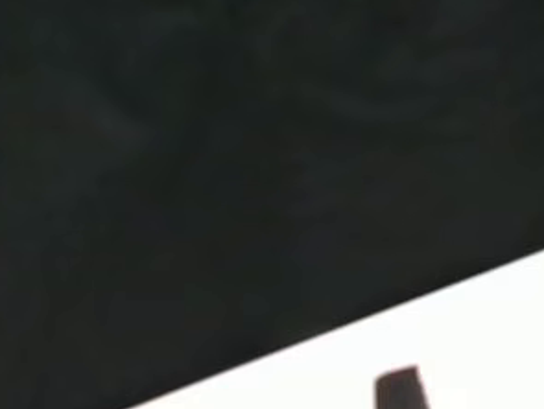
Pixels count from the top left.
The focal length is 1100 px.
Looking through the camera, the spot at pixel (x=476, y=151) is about 0.514 m away.
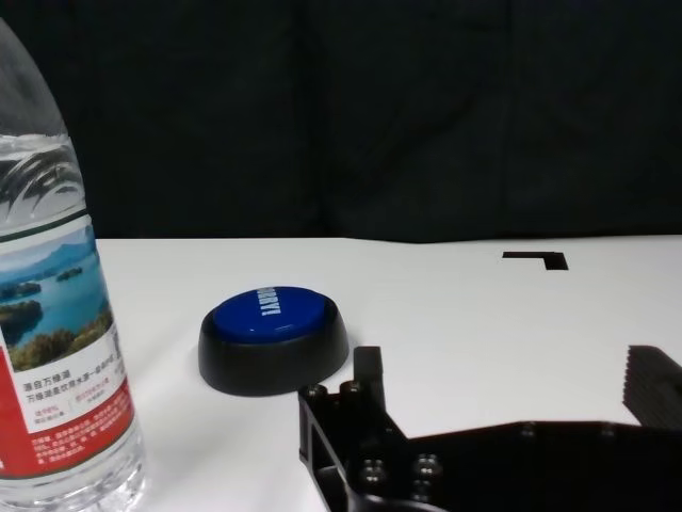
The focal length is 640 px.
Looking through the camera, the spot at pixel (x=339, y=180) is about 0.586 m away.
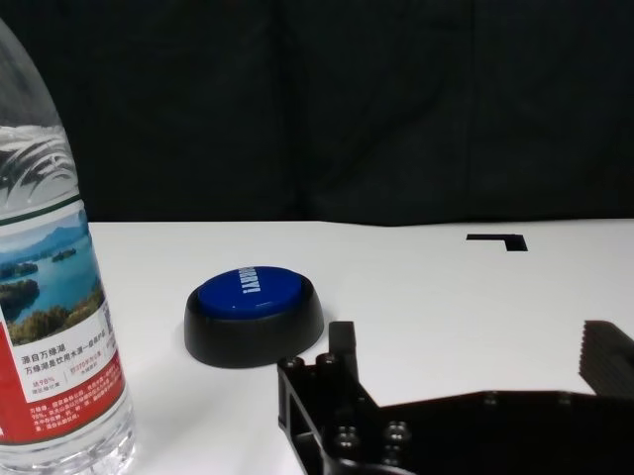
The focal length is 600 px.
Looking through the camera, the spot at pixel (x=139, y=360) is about 0.363 m away.
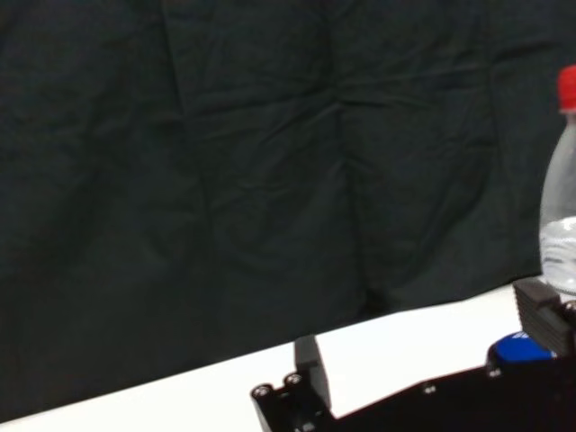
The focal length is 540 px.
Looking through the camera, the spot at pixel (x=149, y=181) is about 0.526 m away.
